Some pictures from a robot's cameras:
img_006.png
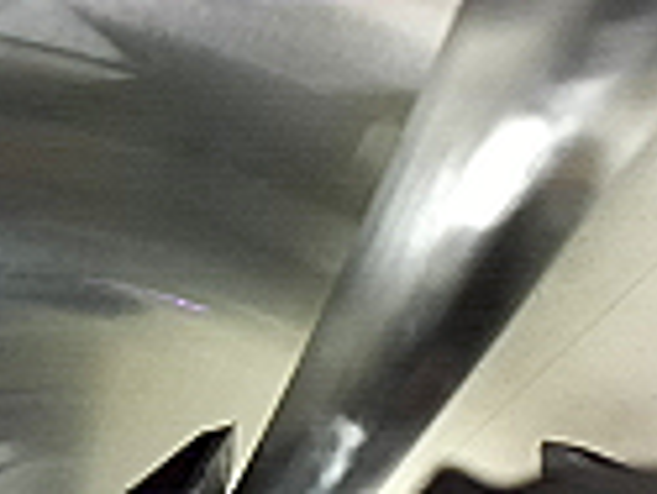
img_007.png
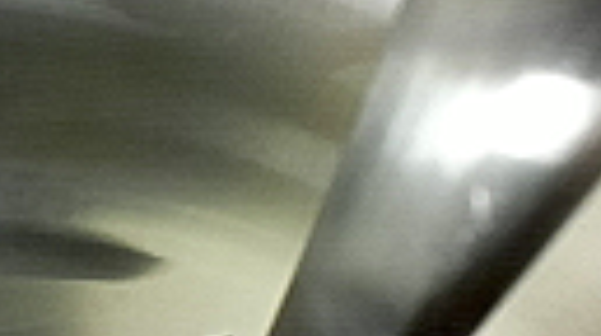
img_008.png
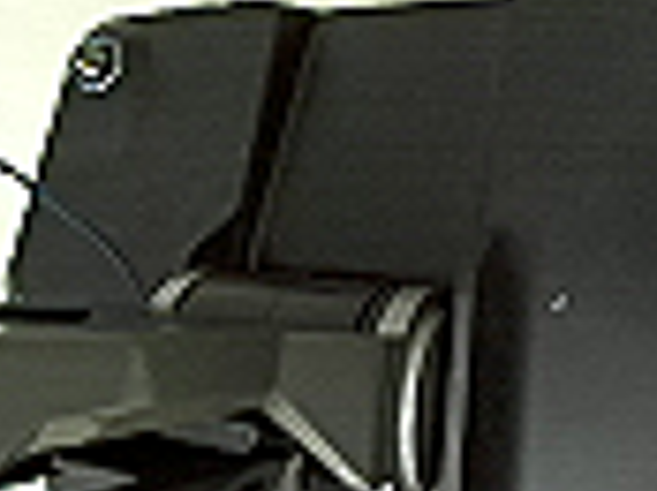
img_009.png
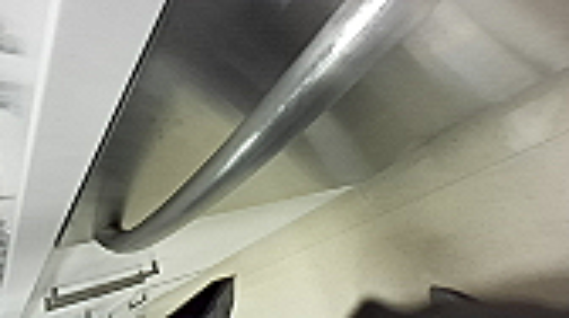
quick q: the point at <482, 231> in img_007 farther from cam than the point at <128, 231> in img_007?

No

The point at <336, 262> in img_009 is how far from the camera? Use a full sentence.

The point at <336, 262> in img_009 lies at roughly 106.3 centimeters from the camera.

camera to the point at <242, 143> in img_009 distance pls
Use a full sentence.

From the look of it, the point at <242, 143> in img_009 is 17.8 centimeters from the camera.

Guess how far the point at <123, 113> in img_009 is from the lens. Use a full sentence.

From the look of it, the point at <123, 113> in img_009 is 20.5 centimeters from the camera.

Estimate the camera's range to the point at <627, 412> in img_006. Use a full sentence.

The distance from the camera to the point at <627, 412> in img_006 is 80.2 centimeters.

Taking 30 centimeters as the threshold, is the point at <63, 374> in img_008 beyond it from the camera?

No

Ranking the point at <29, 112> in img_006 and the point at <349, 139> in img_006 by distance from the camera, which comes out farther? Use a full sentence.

Comparing the point at <349, 139> in img_006 and the point at <29, 112> in img_006, the more distant object is the point at <349, 139> in img_006.

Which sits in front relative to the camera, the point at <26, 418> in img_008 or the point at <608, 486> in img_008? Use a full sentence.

For the point at <26, 418> in img_008 versus the point at <608, 486> in img_008, closer to the camera is the point at <26, 418> in img_008.

